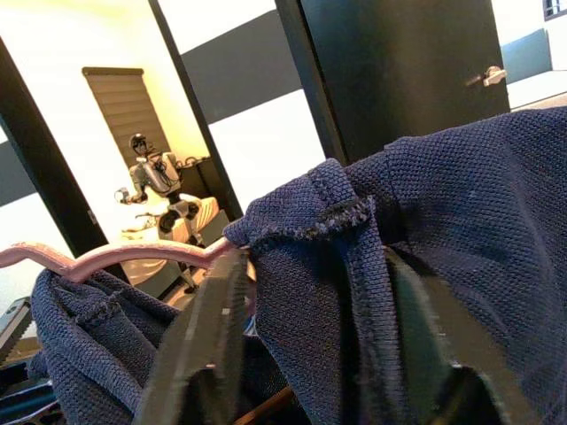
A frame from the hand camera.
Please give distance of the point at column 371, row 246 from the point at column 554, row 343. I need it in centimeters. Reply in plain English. The point at column 371, row 246 and the point at column 554, row 343 sit about 6.2 cm from each other.
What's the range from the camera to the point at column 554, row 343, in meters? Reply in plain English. The camera sees the point at column 554, row 343 at a depth of 0.100 m.
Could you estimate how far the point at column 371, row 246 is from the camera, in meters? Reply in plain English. The camera sees the point at column 371, row 246 at a depth of 0.092 m.
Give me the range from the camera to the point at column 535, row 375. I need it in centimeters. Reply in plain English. The estimated depth of the point at column 535, row 375 from the camera is 10.1 cm.
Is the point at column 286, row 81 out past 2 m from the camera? no
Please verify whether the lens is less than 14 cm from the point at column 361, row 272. yes
